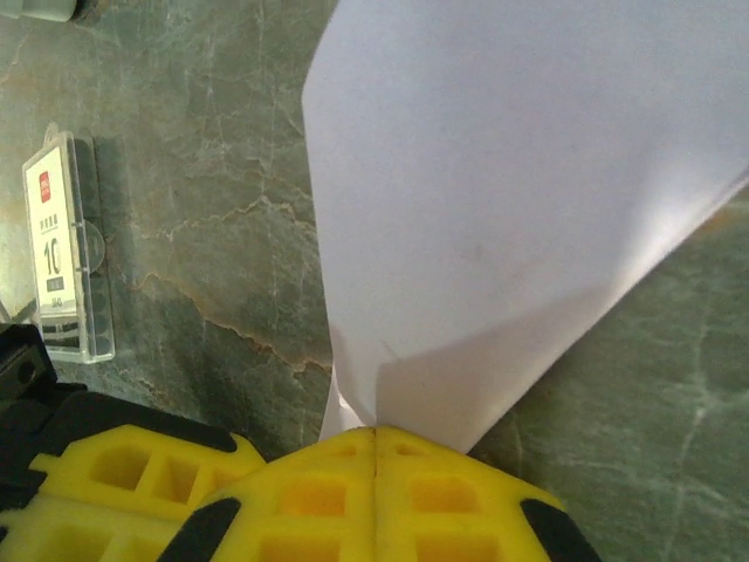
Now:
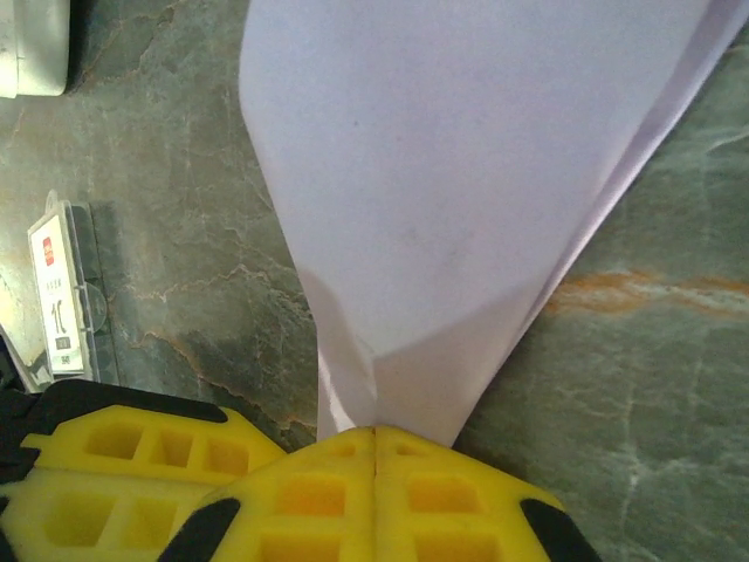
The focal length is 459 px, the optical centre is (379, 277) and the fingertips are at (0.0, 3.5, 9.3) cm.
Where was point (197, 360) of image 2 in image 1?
[204, 301]
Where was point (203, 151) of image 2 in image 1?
[227, 76]
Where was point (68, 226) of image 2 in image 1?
[69, 159]
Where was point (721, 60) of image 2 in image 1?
out of view
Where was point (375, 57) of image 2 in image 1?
out of view
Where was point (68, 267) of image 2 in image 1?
[66, 202]
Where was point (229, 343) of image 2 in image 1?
[242, 281]
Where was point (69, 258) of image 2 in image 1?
[68, 193]
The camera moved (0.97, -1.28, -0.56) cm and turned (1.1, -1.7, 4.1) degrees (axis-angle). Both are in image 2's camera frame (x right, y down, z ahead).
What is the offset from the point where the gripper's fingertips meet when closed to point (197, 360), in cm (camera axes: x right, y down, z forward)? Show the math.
Match in image 1: (204, 301)
Lens distortion: small
With the camera's turn undone = (204, 301) rotated by (-1.1, 1.7, -4.1) degrees = (222, 321)
Disparity in y = 321 − 360 = -39 px
Pixels from centre = 321 − 277 = 44 px
Depth = (focal length × move down − pixels from centre × move ahead) / disparity = (459 × (-1.28) − 44 × (-0.56)) / (-39) = (-587.52 − (-24.64)) / (-39) = -562.88 / (-39) = 14.4 cm
Right of the camera = (x − centre x) × depth / focal length = (197 − 379) × 14.4 / 459 = -5.7 cm
Down from the camera = (y − centre y) × depth / focal length = (360 − 277) × 14.4 / 459 = 2.6 cm
Offset = (right, down, depth) − fingertips = (-5.7, 2.6, 14.4) − (0.0, 3.5, 9.3) = (-5.7, -0.9, 5.1) cm
Between the fingers? no
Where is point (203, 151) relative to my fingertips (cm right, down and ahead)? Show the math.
Match in image 1: (227, 76)
Lens distortion: small
With the camera's turn undone = (227, 76) rotated by (-1.1, 1.7, -4.1) degrees = (230, 99)
Disparity in y = 99 − 151 = -52 px
Pixels from centre = 99 − 277 = -178 px
Depth = (focal length × move down − pixels from centre × move ahead) / disparity = (459 × (-1.28) − (-178) × (-0.56)) / (-52) = (-587.52 − 99.68) / (-52) = -687.2 / (-52) = 13.2 cm
Right of the camera = (x − centre x) × depth / focal length = (203 − 379) × 13.2 / 459 = -5.1 cm
Down from the camera = (y − centre y) × depth / focal length = (151 − 277) × 13.2 / 459 = -3.6 cm
Offset = (right, down, depth) − fingertips = (-5.1, -3.6, 13.2) − (0.0, 3.5, 9.3) = (-5.1, -7.1, 3.9) cm
Between the fingers? no
